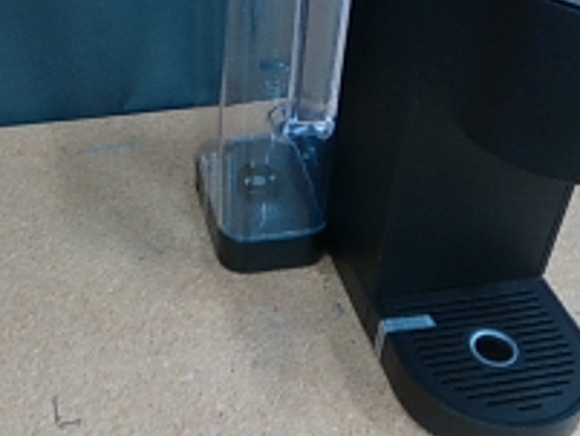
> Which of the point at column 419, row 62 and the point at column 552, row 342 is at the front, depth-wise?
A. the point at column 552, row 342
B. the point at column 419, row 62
B
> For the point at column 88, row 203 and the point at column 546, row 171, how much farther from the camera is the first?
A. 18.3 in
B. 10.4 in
B
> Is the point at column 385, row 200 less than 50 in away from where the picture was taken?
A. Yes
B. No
A
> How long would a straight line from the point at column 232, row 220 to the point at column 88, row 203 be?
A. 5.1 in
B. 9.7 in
A
